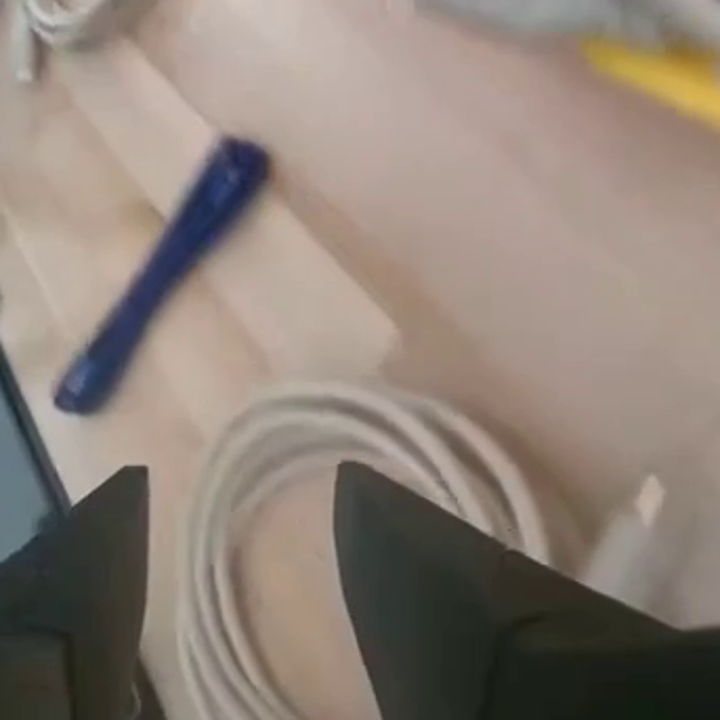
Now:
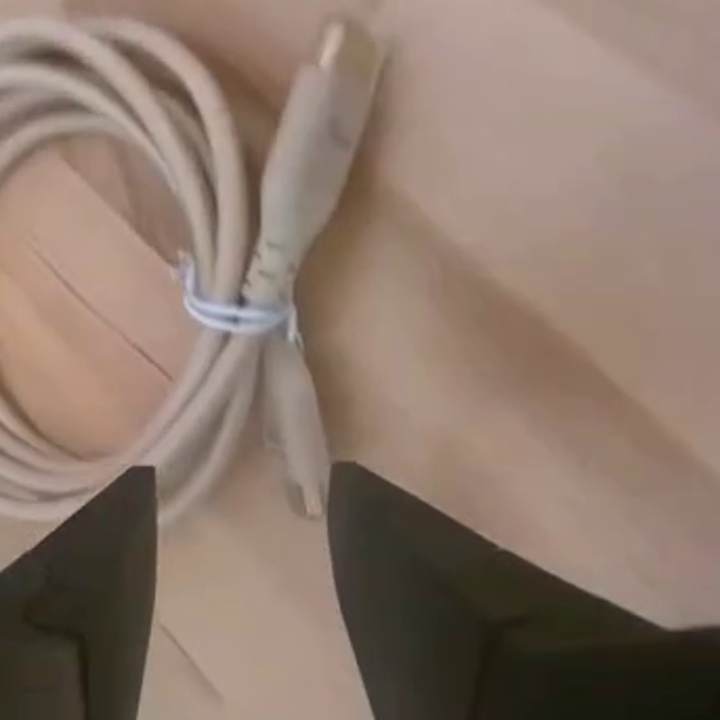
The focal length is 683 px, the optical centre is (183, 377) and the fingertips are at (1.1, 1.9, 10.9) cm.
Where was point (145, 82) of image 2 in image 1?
[453, 457]
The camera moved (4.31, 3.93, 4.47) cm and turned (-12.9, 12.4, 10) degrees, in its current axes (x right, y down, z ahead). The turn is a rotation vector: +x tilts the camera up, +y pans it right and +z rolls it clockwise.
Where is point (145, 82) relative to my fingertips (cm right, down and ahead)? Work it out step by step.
Match in image 1: (453, 457)
Lens distortion: small
Corrected for the turn = (453, 457) rotated by (12.9, -12.4, -10) degrees = (290, 269)
Shift in y = 269 − 82 = 187 px
Pixels from centre = 269 − 377 = -108 px
Depth = (focal length × move down − pixels from centre × move ahead) ÷ shift = (683 × 3.93 − (-108) × 4.47) ÷ 187 = (2684.19 − (-482.76)) ÷ 187 = 3166.95 ÷ 187 = 16.9 cm
Right of the camera = (x − centre x) × depth ÷ focal length = (145 − 183) × 16.9 ÷ 683 = -0.9 cm
Down from the camera = (y − centre y) × depth ÷ focal length = (82 − 377) × 16.9 ÷ 683 = -7.3 cm
From the fingertips = (right, down, depth) − fingertips = (-0.9, -7.3, 16.9) − (1.1, 1.9, 10.9) = (-2.0, -9.2, 6.0) cm
Would the fingertips close on that exact spot? no
